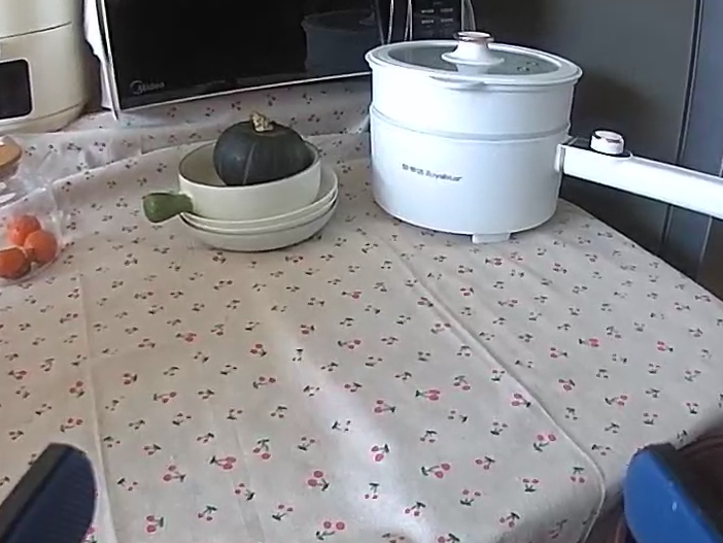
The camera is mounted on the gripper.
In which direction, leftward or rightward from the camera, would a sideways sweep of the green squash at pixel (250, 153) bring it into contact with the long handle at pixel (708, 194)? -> Rightward.
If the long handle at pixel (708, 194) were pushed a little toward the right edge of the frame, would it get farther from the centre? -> Yes.
